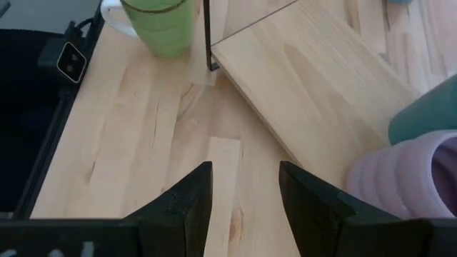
### gripper cam: up or down to line up with the green mug at (161, 18)?
up

### Let me know the depth of the green mug at (161, 18). Use mm.
around 268 mm

### Should the TCP slide left or right to align with the green mug at (161, 18)?
left

